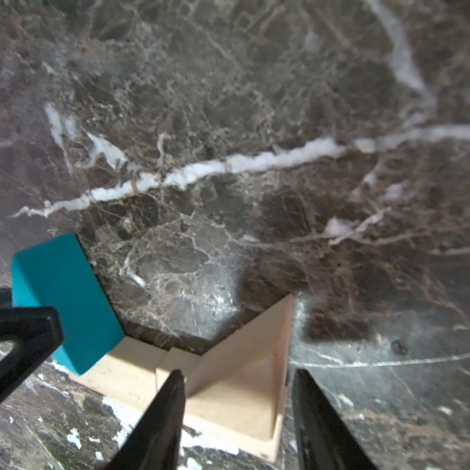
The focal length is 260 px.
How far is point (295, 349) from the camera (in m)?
0.111
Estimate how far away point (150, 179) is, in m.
0.110
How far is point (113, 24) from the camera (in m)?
0.096
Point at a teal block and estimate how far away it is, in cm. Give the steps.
Position in the image: (55, 281)
Opposite edges: (32, 246), (92, 365)
Apparent span = √((92 - 32)² + (365 - 246)²) = 133 px
Physical span ≈ 5.7 cm
Distance from the camera = focal length × physical span / apparent span = 260 × 5.7 / 133 = 11.1 cm
